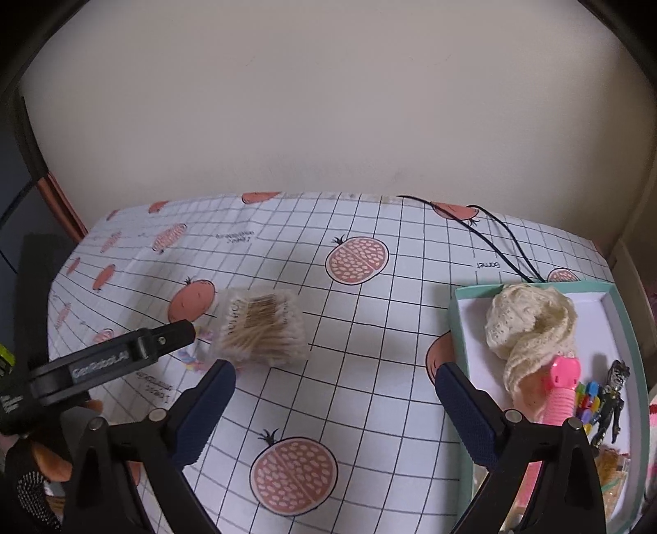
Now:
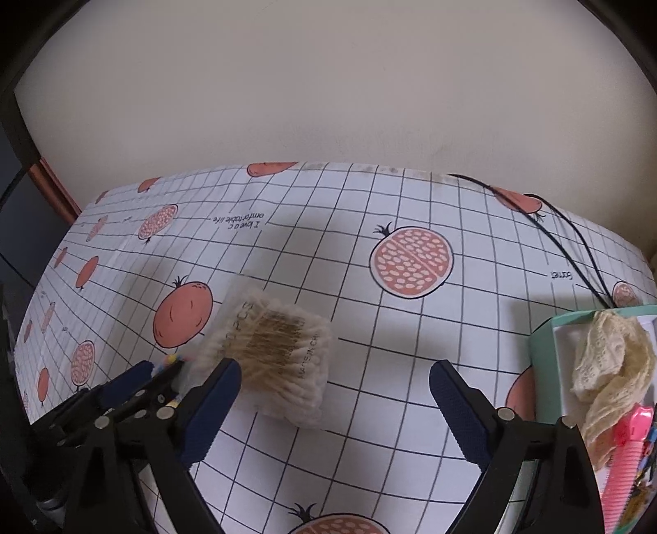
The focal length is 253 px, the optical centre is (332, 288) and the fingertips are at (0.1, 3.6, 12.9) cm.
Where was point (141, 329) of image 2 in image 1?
[157, 315]
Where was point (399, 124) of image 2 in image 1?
[358, 158]
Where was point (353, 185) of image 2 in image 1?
[320, 209]
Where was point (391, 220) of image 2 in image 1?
[345, 233]
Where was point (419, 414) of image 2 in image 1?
[354, 361]
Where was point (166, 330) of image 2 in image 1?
[178, 314]
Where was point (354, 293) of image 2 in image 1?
[313, 283]
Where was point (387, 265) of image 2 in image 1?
[338, 263]
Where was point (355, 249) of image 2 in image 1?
[316, 254]
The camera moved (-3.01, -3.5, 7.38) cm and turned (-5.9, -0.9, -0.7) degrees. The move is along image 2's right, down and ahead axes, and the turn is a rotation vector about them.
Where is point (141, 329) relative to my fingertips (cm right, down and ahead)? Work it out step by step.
Match in image 1: (157, 315)
Lens distortion: too large to triangulate
Depth by eye: about 18.6 cm
Right of the camera: about -18.1 cm
Down from the camera: about 3.8 cm
From the fingertips = (right, down, depth) - fingertips = (-18.1, 3.8, 18.6) - (0.1, 3.6, 12.9) = (-18.2, 0.2, 5.7) cm
Between the fingers? no
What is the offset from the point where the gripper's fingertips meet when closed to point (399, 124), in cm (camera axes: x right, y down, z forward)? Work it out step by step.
Match in image 1: (358, 158)
Lens distortion: too large to triangulate
Depth by eye: about 23.4 cm
Right of the camera: about 7.5 cm
Down from the camera: about -18.6 cm
From the fingertips = (right, down, depth) - fingertips = (7.5, -18.6, 23.4) - (0.1, 3.6, 12.9) = (7.4, -22.2, 10.5) cm
Between the fingers? no
